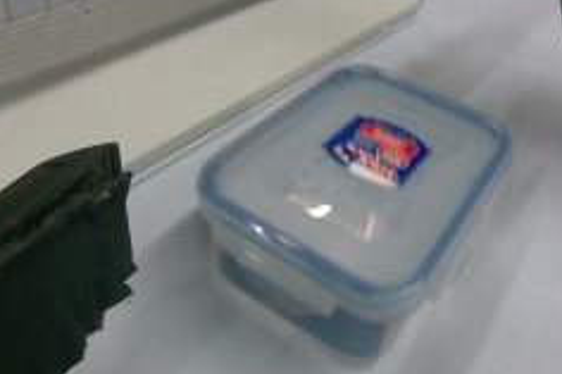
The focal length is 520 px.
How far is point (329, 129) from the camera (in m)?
0.216
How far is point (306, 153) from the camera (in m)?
0.202
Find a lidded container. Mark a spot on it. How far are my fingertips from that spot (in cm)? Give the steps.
Where the fingertips would meet: pixel (375, 182), depth ≈ 11.4 cm
Lidded container: pixel (356, 196), depth ≈ 18.7 cm
Forward = object depth − fingertip depth = 18.7 − 11.4 = 7.3 cm
Right of the fingertips ≈ -0.1 cm
Down from the fingertips ≈ 1.0 cm
Straight-line distance = √(forward² + right² + down²) = √(7.3² + (-0.1)² + 1.0²) = 7.4 cm
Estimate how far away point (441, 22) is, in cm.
43.1
